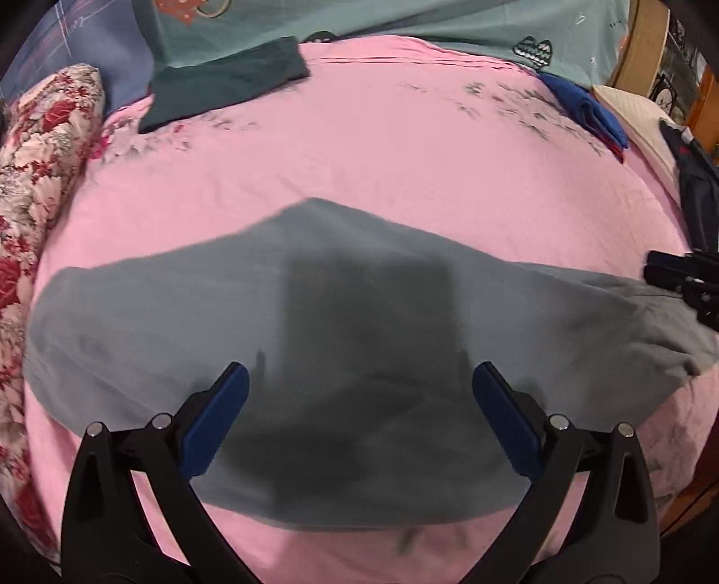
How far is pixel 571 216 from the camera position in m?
0.205

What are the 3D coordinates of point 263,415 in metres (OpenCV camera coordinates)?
(-0.047, 0.063, 0.120)

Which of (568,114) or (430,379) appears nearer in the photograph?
(430,379)

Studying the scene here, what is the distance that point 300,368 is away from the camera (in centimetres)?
13.3

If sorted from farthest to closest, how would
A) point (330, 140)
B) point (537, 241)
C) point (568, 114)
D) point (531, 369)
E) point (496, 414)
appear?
point (568, 114), point (330, 140), point (537, 241), point (531, 369), point (496, 414)

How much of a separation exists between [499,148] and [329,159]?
0.603 feet

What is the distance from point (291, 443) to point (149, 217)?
22.2 centimetres

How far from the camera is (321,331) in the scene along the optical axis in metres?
0.141

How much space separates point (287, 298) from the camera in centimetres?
14.7

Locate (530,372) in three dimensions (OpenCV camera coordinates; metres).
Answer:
(0.101, 0.050, 0.135)

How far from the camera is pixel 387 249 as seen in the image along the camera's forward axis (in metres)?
0.156

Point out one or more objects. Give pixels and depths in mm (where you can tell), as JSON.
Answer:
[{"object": "folded blue cloth", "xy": [584, 108]}, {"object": "pink bedsheet", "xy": [404, 148], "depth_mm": 233}, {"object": "red-flowered quilt roll", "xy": [40, 148]}, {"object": "folded dark teal garment", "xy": [224, 81], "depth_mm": 277}, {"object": "grey pants", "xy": [341, 341], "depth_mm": 140}]

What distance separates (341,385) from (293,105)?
0.306m

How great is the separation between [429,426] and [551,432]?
7.2cm

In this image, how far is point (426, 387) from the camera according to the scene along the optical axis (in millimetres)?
131

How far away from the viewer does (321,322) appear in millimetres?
143

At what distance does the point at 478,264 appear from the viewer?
16.3 centimetres

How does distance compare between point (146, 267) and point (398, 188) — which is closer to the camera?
point (146, 267)
